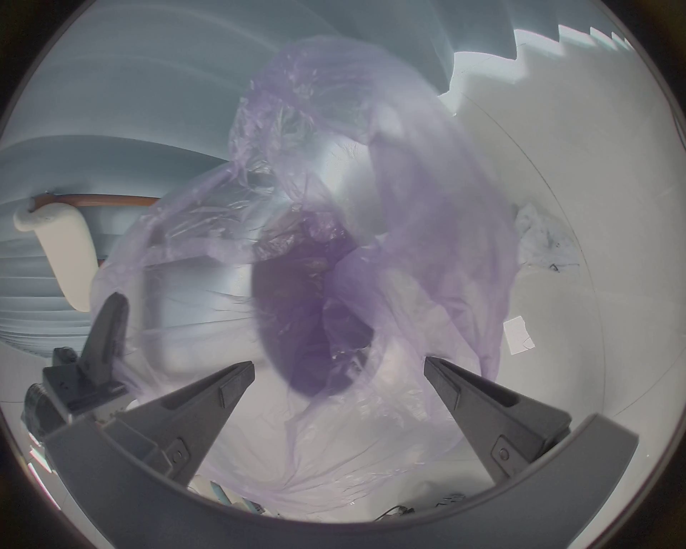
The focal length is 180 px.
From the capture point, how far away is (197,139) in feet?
0.724
